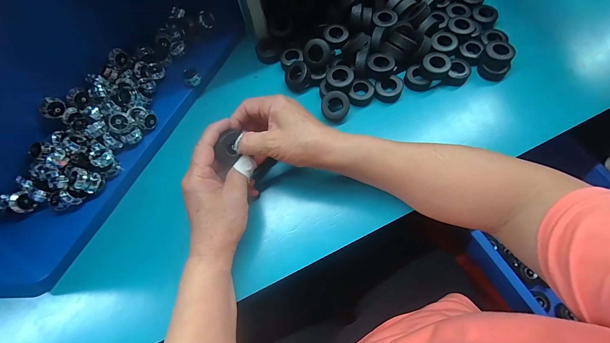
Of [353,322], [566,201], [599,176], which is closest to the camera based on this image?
[566,201]

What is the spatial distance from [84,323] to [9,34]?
35.3cm

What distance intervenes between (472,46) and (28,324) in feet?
2.215

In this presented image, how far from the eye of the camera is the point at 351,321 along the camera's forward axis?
0.500m

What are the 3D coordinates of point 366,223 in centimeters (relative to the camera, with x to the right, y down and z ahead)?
(7.2, 6.1, 31.8)

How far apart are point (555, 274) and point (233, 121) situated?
32.6 centimetres

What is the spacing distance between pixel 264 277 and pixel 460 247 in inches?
16.75

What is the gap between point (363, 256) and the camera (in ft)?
1.734

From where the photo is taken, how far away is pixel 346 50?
1.280 feet

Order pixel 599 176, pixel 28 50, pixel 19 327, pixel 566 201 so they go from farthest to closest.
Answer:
pixel 599 176, pixel 28 50, pixel 19 327, pixel 566 201

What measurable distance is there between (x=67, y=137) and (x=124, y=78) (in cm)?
10.6

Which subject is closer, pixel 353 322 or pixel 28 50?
pixel 28 50

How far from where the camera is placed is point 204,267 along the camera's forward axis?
0.253 meters

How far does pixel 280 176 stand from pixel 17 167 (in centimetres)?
33.4

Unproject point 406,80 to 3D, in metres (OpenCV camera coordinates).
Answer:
(0.148, -0.133, 0.391)

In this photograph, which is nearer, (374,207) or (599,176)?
(374,207)

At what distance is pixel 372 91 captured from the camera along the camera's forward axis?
37.6cm

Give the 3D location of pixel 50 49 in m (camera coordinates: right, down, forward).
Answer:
(-0.339, -0.163, 0.359)

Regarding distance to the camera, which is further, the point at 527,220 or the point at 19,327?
the point at 19,327

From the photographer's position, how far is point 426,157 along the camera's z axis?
26.8 centimetres

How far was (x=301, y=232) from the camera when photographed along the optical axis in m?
0.318

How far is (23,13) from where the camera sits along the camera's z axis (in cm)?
32.7

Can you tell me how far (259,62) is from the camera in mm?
425
